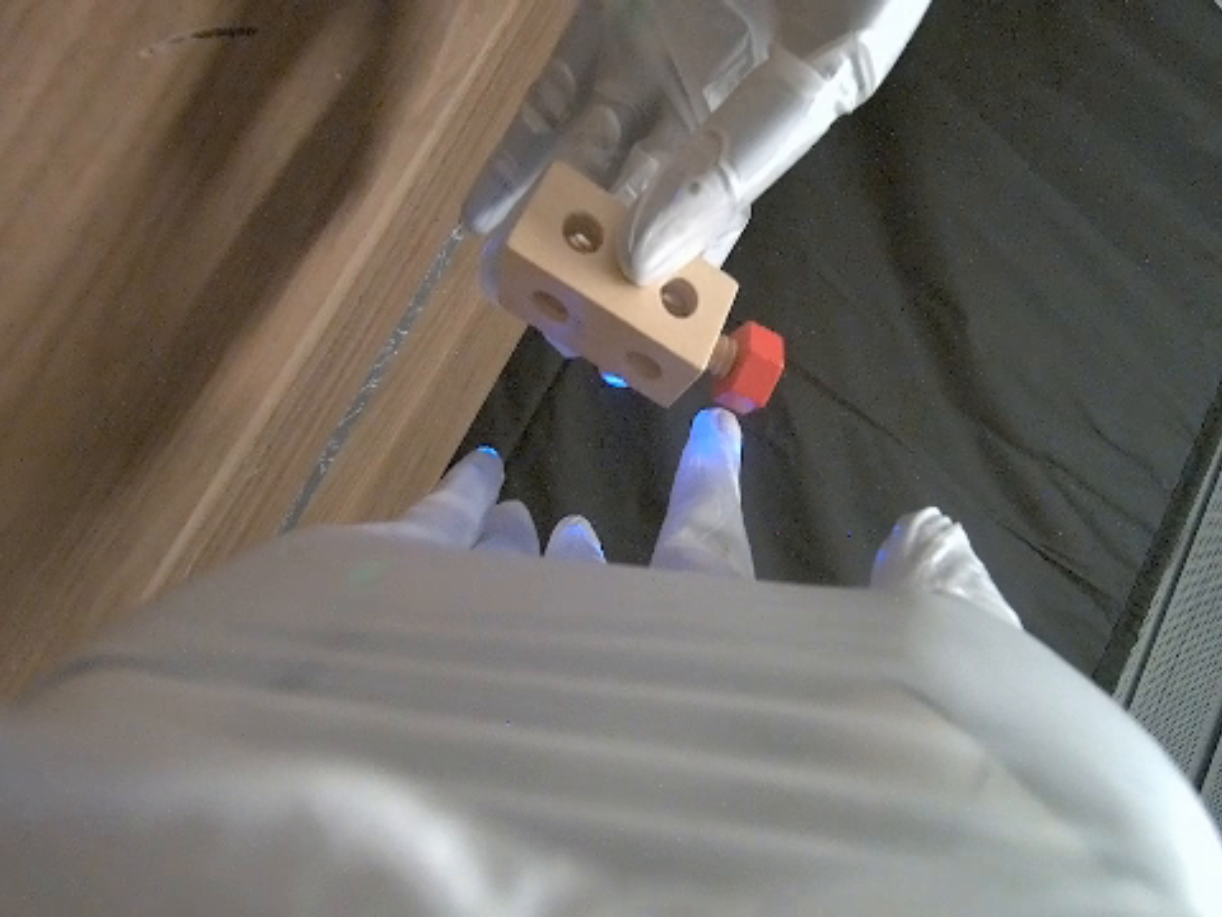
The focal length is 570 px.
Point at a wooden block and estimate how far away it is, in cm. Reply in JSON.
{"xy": [642, 329], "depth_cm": 16.9}
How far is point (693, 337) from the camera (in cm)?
17.2
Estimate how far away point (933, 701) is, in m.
0.06
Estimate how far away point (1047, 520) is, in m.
0.71
